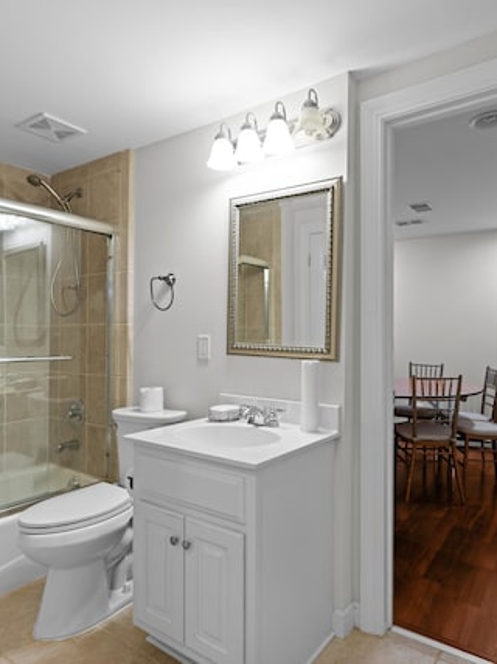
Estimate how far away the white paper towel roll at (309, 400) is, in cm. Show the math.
Edges: (310, 359), (309, 432)
Real size ≈ 30.2 cm
Size in pixels = √((310 - 309)² + (432 - 359)²) = 73 px
Focal length ≈ 440 px
Distance = focal length · real size / size in pixels = 440 · 30.2 / 73 = 182.0 cm
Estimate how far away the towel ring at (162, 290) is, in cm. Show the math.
Edges: (163, 274), (163, 311)
Real size ≈ 21.0 cm
Size in pixels = 311 - 274 = 37 px
Distance = focal length · real size / size in pixels = 440 · 21.0 / 37 = 249.7 cm
